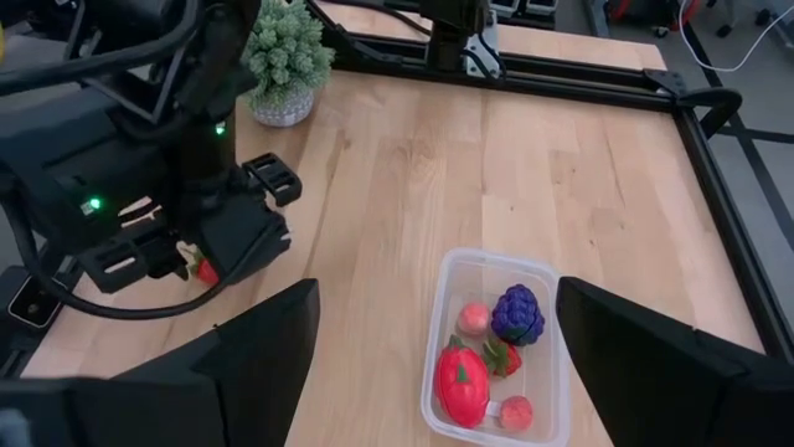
1. What gripper opening do I need for the small strawberry at pixel (500, 353)? Measure in meters.
Approx. 0.035 m
2. What's the distance to the pink fruit at pixel (516, 407) from the camera position? Measure in meters.
Approx. 0.353 m
3. How far are the pink fruit at pixel (516, 407) and the red fruit at pixel (462, 373) from each other? Measure in meters.
Approx. 0.064 m
